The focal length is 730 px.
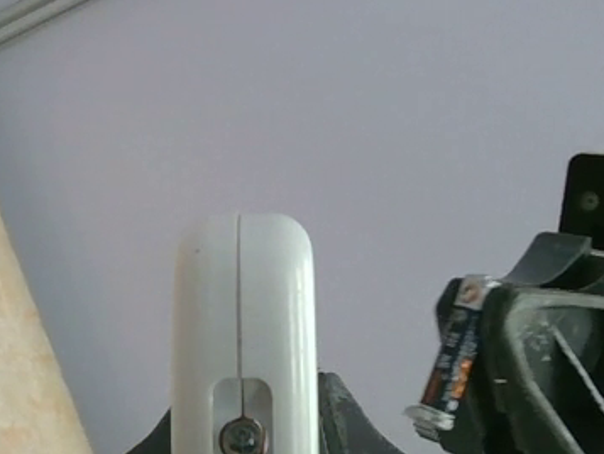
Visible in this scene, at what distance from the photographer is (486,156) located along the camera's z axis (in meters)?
0.85

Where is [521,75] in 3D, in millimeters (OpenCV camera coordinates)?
(246, -168, 853)

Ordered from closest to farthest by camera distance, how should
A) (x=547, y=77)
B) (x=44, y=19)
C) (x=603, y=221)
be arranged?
(x=603, y=221)
(x=547, y=77)
(x=44, y=19)

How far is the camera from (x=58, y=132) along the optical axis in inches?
35.54

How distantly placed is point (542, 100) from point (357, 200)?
0.764 feet

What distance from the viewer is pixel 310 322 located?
88 mm

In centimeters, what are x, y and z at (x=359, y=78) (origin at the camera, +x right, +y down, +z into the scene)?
(6.5, -17.0, 87.2)

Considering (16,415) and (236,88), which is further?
(236,88)

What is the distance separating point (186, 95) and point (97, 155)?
0.13 m

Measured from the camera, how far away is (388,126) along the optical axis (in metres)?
0.86

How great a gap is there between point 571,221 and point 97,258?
0.66m

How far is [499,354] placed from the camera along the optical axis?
0.20 meters

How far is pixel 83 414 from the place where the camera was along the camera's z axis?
0.85m

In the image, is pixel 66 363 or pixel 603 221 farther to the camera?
pixel 66 363

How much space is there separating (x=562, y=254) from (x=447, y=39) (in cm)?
62.7

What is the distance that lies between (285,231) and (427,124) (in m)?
0.79

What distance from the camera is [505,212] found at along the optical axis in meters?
0.84

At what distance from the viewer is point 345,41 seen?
87.9 centimetres

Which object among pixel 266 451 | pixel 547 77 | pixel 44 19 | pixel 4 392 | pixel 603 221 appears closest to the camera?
pixel 266 451

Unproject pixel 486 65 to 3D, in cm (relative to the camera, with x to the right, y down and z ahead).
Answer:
(20.8, -18.1, 85.8)

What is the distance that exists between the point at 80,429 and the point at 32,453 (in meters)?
0.12

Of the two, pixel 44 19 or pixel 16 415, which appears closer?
pixel 16 415

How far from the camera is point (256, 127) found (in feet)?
2.88
